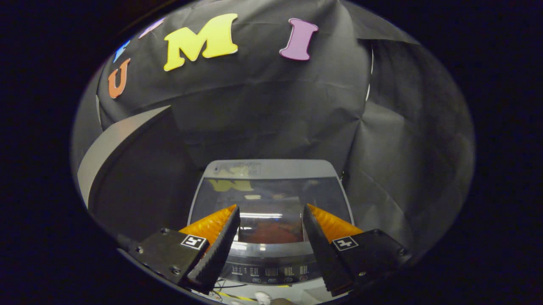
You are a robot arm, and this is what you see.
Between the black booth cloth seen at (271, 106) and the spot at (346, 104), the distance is 36 centimeters.
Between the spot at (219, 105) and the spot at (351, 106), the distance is 61 centimeters.
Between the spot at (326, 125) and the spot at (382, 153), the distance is 34 centimeters.
